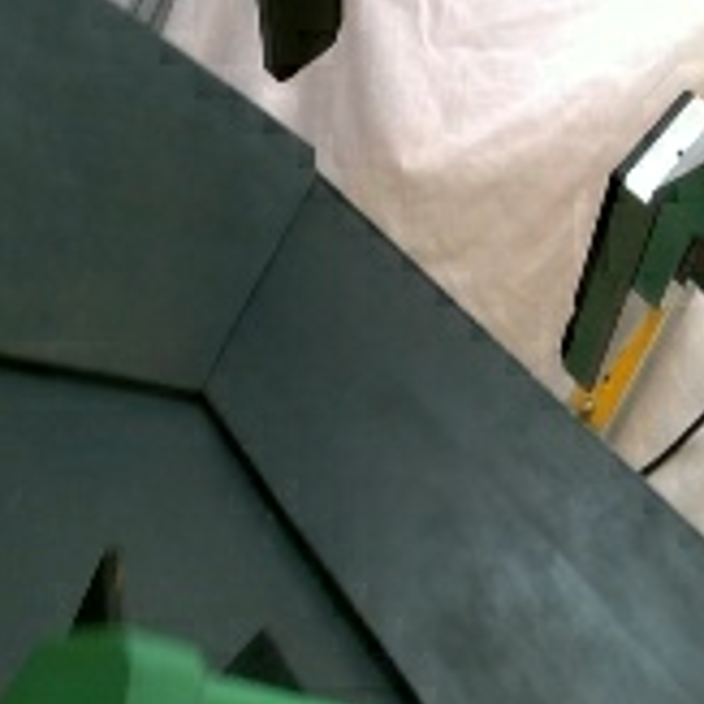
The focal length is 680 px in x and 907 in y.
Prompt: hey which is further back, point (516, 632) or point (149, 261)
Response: point (149, 261)

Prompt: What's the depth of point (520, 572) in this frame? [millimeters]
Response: 432

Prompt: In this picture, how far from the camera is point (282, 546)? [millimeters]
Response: 450

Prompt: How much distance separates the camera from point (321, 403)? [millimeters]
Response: 509

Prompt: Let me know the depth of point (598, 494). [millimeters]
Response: 459

